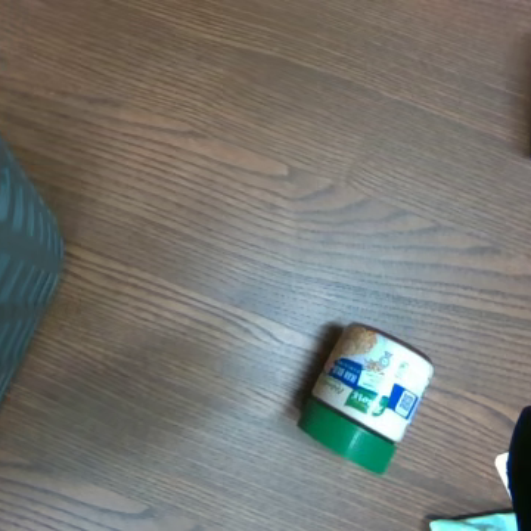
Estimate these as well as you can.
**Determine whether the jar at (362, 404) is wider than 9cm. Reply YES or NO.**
NO

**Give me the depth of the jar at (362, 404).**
30.6cm

